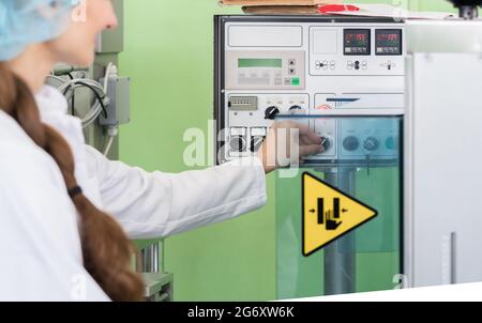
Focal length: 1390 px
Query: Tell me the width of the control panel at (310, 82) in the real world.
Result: About 0.50 m
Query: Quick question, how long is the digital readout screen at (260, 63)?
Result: About 0.12 m
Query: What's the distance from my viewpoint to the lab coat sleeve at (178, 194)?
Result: About 2.71 m
